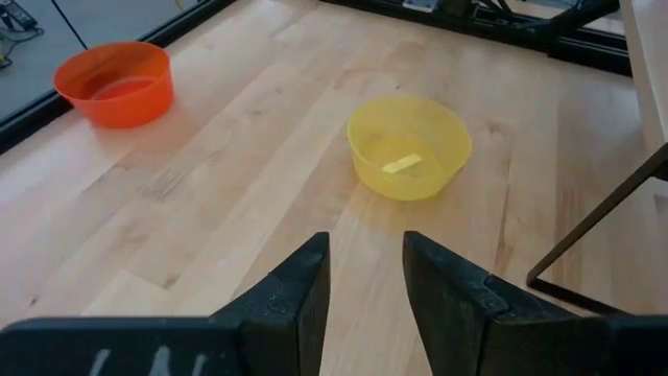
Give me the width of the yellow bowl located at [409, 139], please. The physical width of the yellow bowl located at [409, 139] comes out to 11.5 cm.
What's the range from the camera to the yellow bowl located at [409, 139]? In this image, the depth of the yellow bowl located at [409, 139] is roughly 37.4 cm.
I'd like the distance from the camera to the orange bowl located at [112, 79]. Along the camera's viewing axis, the orange bowl located at [112, 79] is 41.3 cm out.
